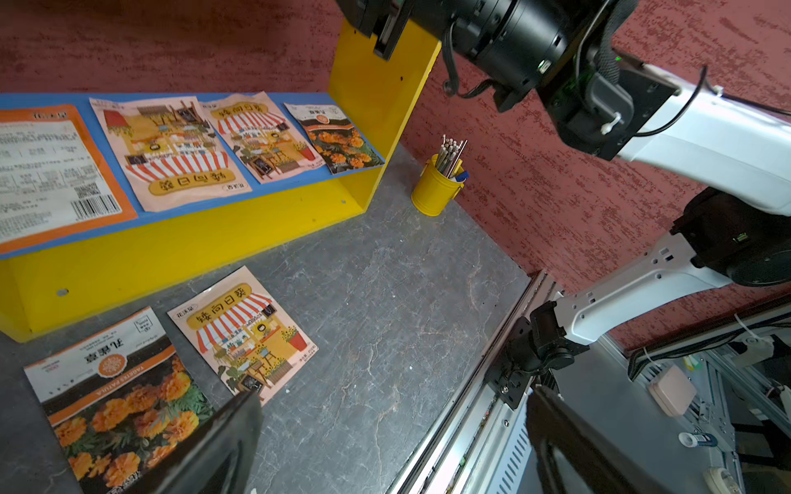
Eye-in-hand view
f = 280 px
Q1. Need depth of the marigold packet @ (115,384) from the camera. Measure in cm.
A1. ~31.3 centimeters.

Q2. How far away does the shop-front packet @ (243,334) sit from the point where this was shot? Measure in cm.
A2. ~39.6 centimeters.

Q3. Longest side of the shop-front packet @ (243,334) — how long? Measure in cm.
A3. ~17.2 centimeters.

